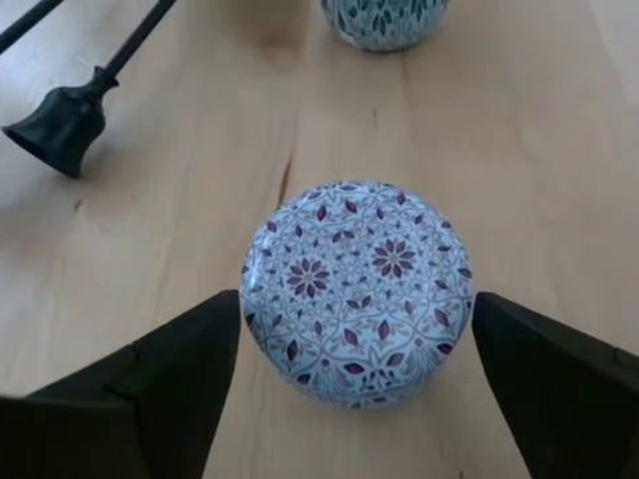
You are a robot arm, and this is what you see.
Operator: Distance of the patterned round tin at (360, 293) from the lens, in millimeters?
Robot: It's 99 millimeters away.
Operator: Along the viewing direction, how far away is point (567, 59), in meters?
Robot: About 0.194 meters from the camera.
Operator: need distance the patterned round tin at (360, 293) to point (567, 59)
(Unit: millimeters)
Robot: They're about 170 millimeters apart.
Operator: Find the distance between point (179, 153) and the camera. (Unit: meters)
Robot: That's 0.187 meters.
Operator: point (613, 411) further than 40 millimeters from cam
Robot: yes
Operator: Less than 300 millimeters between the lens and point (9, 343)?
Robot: yes
